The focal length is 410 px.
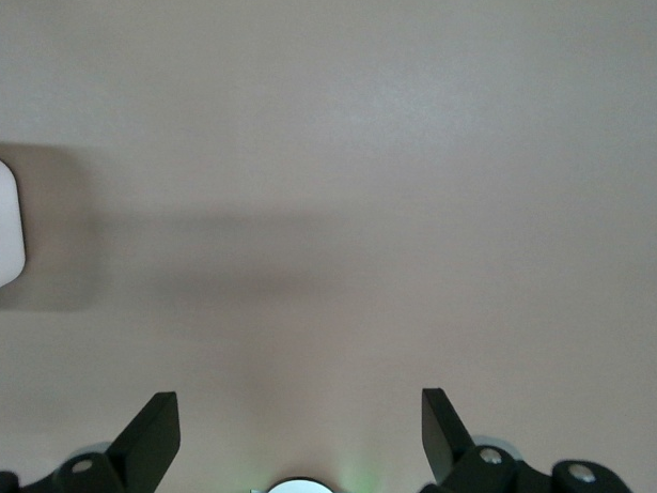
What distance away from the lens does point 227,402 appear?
0.689m

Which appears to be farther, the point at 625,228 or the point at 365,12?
the point at 625,228

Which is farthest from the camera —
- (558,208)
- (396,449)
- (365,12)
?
(396,449)

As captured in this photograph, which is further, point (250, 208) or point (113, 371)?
point (113, 371)

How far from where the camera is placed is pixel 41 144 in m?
0.598

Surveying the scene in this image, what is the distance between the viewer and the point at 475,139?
585 millimetres

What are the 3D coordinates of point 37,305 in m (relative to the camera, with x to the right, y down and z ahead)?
(-0.466, 0.094, 0.656)

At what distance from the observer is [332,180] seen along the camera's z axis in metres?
0.602

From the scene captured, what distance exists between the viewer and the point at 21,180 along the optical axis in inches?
24.01

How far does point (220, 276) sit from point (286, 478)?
382mm

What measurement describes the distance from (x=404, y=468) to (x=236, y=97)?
2.168ft

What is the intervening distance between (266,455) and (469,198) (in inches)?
21.37

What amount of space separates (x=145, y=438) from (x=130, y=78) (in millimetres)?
584

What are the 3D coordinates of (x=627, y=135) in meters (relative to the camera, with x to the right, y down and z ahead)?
(0.422, -0.157, 0.579)

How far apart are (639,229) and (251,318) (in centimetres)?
60.0

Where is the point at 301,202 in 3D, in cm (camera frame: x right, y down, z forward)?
(-4.0, -6.5, 61.0)

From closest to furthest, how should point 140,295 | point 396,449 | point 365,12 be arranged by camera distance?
point 365,12, point 140,295, point 396,449

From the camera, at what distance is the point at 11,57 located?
0.572m

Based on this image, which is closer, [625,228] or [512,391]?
[625,228]

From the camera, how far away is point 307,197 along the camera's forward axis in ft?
1.996

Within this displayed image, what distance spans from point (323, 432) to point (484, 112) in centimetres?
56.4

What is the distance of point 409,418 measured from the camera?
688 millimetres

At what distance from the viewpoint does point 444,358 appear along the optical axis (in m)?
0.661
